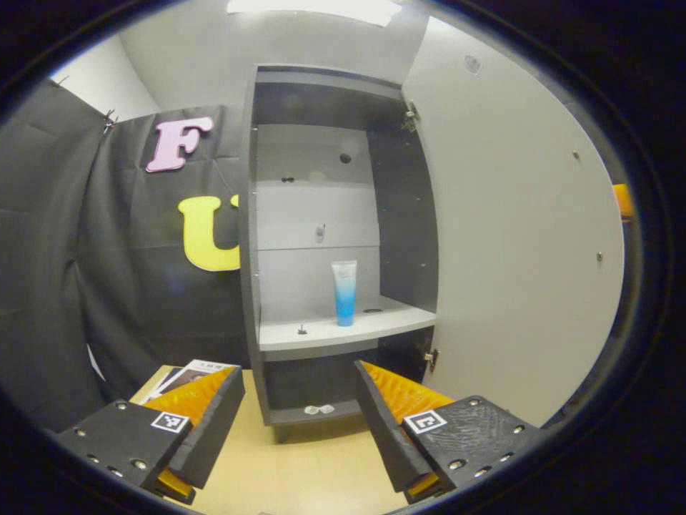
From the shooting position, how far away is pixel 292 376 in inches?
19.82

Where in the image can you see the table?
(299,473)

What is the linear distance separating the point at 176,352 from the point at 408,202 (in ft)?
3.225

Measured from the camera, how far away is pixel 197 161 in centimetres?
73.6

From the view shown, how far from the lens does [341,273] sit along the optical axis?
41.3cm

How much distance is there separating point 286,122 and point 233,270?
60.2 centimetres

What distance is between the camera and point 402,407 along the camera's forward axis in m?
0.086

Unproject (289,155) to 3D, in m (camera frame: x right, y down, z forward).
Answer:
(-0.151, -0.354, 0.618)

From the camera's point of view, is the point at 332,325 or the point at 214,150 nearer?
the point at 332,325

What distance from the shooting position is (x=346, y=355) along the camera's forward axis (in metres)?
0.631

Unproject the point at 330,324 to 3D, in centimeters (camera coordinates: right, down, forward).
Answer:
(-2.1, 15.1, 43.8)

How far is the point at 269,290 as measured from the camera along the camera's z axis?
0.601 metres

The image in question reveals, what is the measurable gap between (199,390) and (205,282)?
0.722 metres

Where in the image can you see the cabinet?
(252, 250)

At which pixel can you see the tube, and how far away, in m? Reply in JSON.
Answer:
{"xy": [344, 292], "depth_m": 0.416}

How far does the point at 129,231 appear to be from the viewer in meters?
0.585

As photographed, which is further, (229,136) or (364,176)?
(229,136)

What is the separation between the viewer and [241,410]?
470 mm

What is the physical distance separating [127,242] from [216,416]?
923 millimetres

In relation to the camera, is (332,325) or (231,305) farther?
(231,305)
